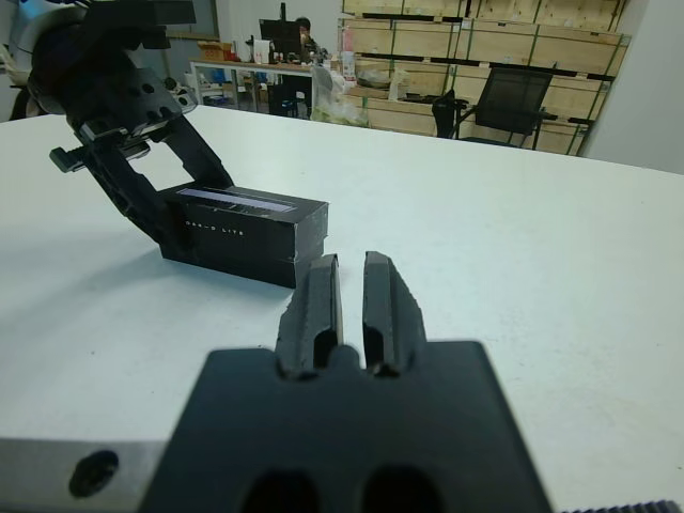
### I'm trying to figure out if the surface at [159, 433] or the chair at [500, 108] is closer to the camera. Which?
surface at [159, 433]

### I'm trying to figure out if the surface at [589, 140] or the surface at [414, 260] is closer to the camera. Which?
surface at [414, 260]

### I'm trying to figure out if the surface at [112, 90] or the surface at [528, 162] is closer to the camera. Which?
surface at [112, 90]

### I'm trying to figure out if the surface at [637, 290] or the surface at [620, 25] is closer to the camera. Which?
surface at [637, 290]

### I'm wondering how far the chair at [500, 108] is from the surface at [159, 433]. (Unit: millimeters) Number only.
2457

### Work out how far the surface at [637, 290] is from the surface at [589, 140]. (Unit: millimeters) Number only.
2531

